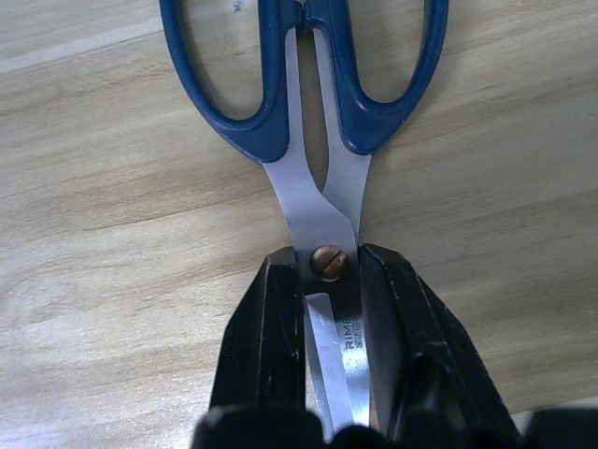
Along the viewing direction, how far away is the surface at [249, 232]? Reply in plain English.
The depth of the surface at [249, 232] is 11.5 centimetres.
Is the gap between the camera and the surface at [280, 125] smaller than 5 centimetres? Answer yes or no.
no
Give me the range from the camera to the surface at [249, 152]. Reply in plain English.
From the lens, the surface at [249, 152] is about 10.4 centimetres away.
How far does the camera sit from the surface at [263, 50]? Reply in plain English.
The picture puts the surface at [263, 50] at a depth of 10.2 centimetres.
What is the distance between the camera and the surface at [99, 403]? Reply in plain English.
The camera is separated from the surface at [99, 403] by 12.2 centimetres.
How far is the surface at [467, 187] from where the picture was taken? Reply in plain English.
The estimated depth of the surface at [467, 187] from the camera is 11.1 centimetres.
